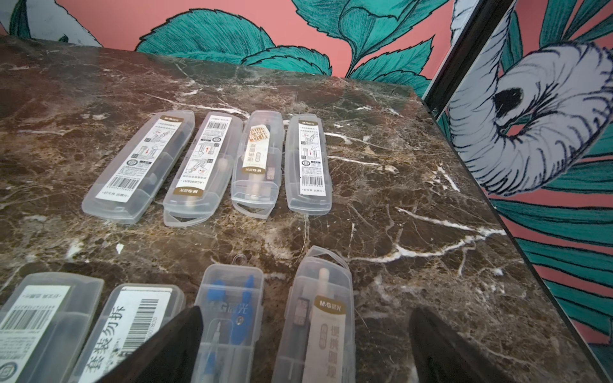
Moving straight along its axis, the tool tip reaches the level of the white label at pixel (x=132, y=323) after 1.9 cm.
For the fingers to line up with the white label at pixel (x=132, y=323), the hand should shift 10.2 cm left.
The TCP, moving up or down in the tool frame to center on the white label at pixel (x=132, y=323), needs to go 3.2 cm down.
